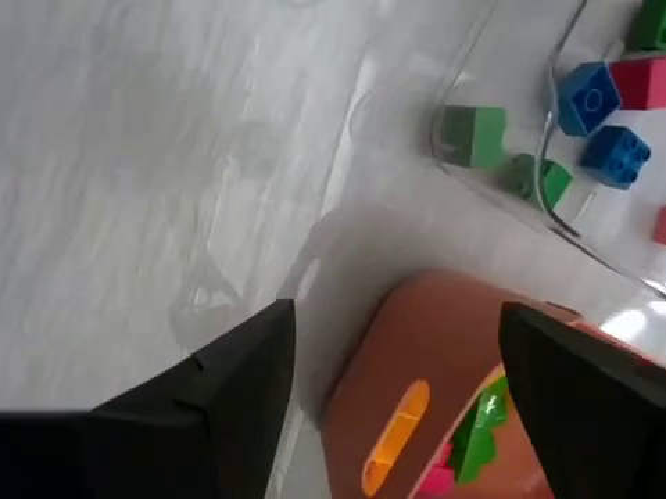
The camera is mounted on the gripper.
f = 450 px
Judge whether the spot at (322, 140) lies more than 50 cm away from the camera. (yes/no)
no
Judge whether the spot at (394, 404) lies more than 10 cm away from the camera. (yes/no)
yes
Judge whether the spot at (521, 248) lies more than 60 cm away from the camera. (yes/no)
no
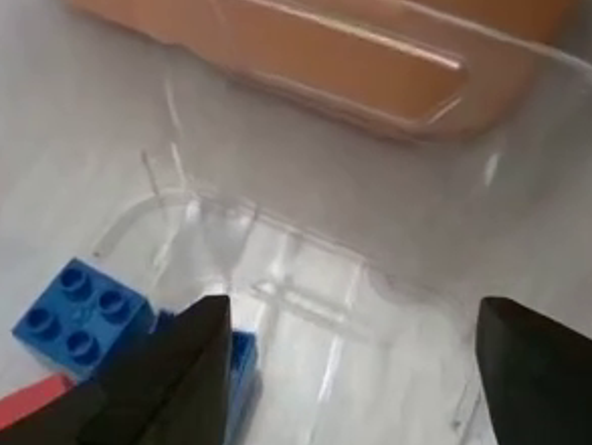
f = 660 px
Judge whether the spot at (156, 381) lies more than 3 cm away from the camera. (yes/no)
yes
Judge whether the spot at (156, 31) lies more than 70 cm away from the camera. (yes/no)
no
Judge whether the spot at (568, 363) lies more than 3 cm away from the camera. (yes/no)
yes
